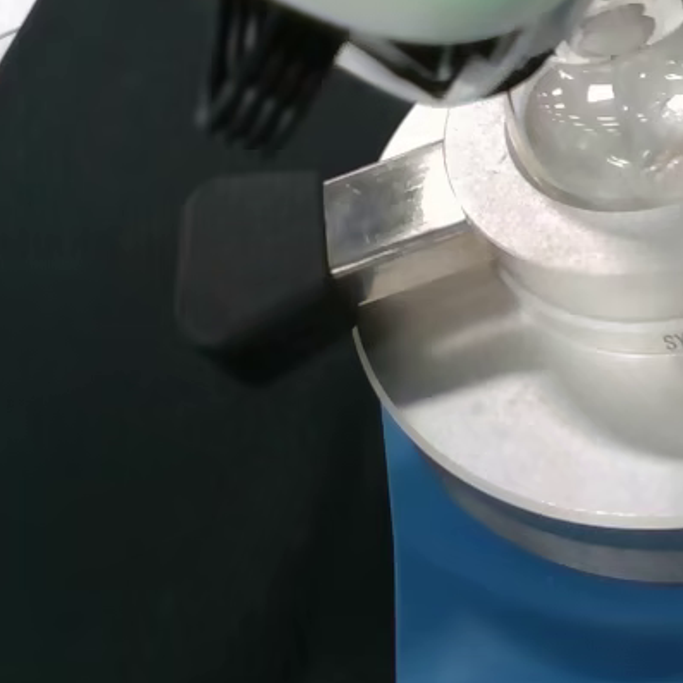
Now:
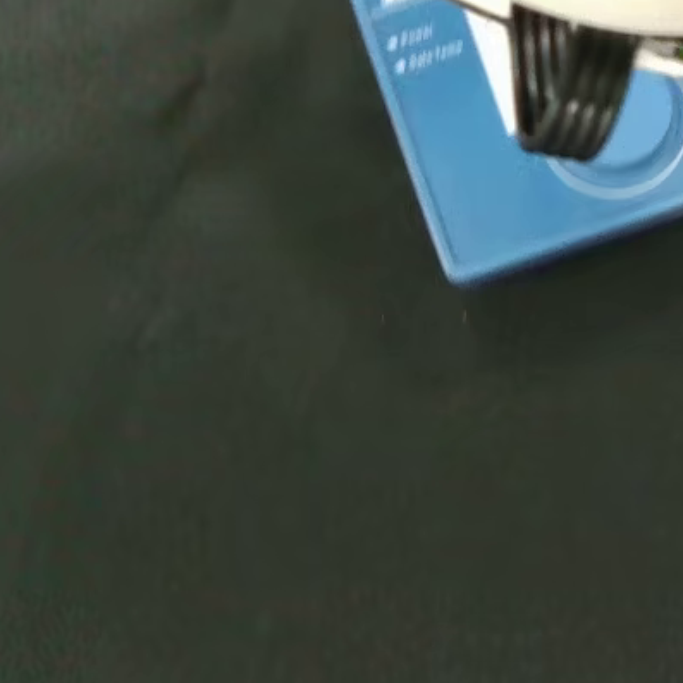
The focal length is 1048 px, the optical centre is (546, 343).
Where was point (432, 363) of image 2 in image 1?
out of view
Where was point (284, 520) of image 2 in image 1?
out of view
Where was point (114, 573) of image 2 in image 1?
out of view
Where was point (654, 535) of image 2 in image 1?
out of view
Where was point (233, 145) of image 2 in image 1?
out of view
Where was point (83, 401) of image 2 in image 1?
out of view
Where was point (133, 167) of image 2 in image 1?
out of view
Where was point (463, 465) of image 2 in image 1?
out of view
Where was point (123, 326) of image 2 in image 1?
out of view
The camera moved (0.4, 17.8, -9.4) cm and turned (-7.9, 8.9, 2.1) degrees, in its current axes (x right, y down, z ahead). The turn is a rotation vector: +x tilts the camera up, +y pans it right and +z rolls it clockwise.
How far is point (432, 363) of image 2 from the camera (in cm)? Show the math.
Match in image 1: out of view, so can't triangulate
Depth ≈ 31.5 cm
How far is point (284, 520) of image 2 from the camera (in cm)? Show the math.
Match in image 1: out of view, so can't triangulate
Depth ≈ 30.4 cm
